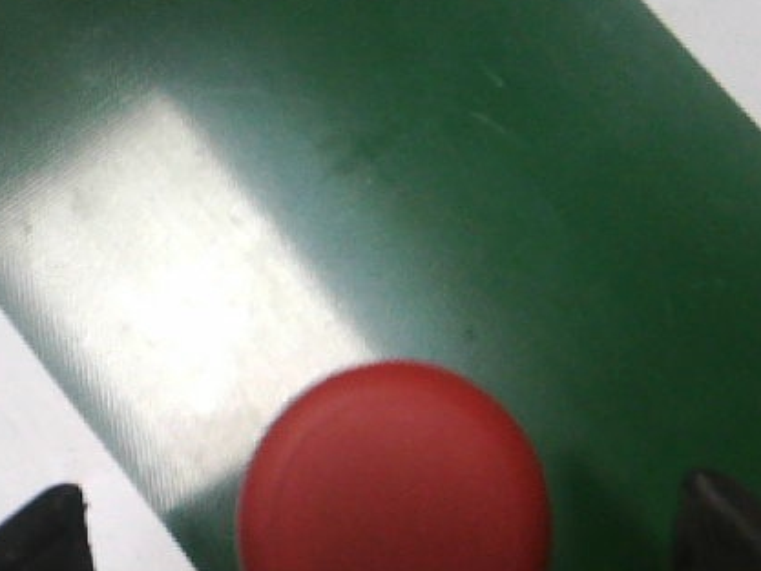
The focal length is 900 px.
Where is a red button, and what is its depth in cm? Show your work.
Location: (395, 519)
Edge pixels: (238, 528), (548, 528)
Size in pixels = 548 − 238 = 310 px
Real size ≈ 3.8 cm
Depth = focal length × real size ÷ size in pixels = 900 × 3.8 ÷ 310 = 11.0 cm
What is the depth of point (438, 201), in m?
0.193
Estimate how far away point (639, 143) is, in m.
0.194
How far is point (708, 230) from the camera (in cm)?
19.1
